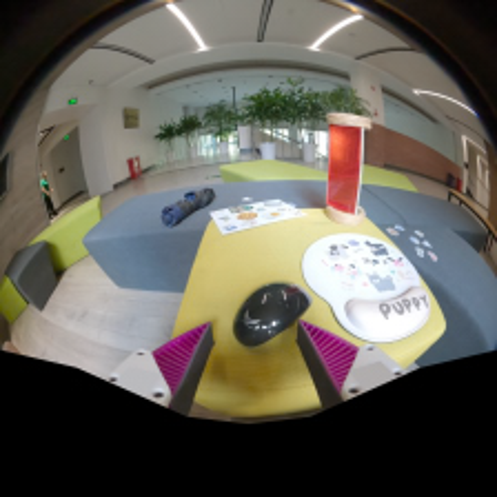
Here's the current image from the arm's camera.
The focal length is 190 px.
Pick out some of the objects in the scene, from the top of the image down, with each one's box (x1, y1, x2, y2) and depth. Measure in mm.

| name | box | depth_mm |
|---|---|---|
| green potted plant | [244, 87, 288, 160] | 2986 |
| green potted plant | [320, 87, 373, 118] | 2848 |
| green potted plant | [202, 100, 237, 153] | 4955 |
| green potted plant | [178, 115, 202, 158] | 5003 |
| green potted plant | [155, 122, 178, 160] | 5107 |
| red fire extinguisher box | [126, 155, 142, 180] | 4118 |
| green upholstered bench | [220, 160, 417, 191] | 1160 |
| blue folded umbrella | [162, 189, 215, 226] | 621 |
| white mouse pad | [302, 233, 430, 342] | 237 |
| black computer mouse | [233, 282, 311, 346] | 205 |

